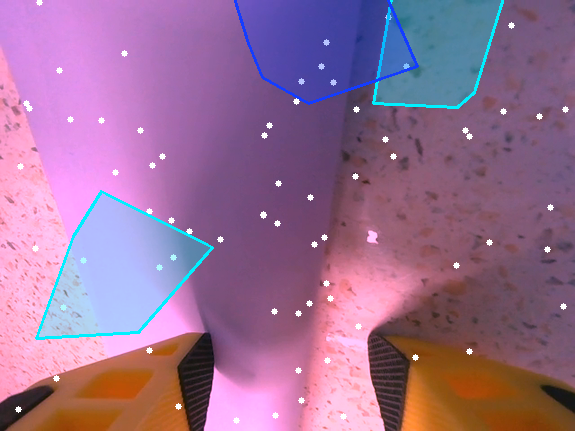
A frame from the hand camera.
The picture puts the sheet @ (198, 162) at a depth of 8 cm.
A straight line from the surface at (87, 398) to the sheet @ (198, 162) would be 5 cm long.
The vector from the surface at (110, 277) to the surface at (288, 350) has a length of 7 cm.
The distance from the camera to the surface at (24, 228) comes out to 13 cm.
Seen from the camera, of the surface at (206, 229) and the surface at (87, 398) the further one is the surface at (206, 229).
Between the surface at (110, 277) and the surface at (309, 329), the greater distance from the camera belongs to the surface at (110, 277).
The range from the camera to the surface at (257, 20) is 6 cm.
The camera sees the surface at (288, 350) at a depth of 11 cm.
